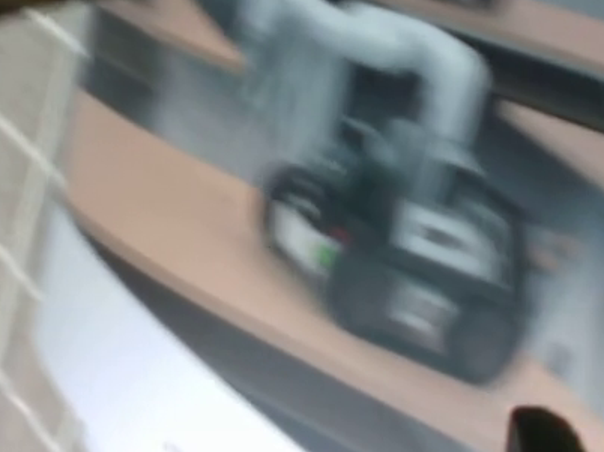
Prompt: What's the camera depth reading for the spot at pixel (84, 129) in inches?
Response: Depth: 9.2 in.

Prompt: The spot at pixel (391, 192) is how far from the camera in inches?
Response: Depth: 6.8 in.

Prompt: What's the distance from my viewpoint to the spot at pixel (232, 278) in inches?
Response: Roughly 7.9 in.

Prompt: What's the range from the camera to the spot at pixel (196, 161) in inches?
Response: 8.0 in, roughly.

